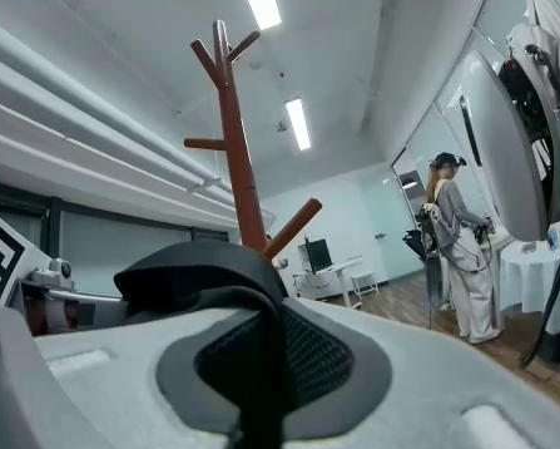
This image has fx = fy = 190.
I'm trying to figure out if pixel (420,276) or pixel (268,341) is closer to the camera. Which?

pixel (268,341)

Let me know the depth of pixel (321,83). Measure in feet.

8.4 ft

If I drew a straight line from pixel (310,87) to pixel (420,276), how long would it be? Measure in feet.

14.0 ft

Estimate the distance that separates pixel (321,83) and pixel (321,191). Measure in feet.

7.8 ft

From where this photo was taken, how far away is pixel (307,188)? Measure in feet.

14.7 ft

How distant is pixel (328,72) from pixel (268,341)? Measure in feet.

11.1 ft

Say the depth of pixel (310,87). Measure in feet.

8.5 ft

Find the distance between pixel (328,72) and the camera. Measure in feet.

7.7 ft

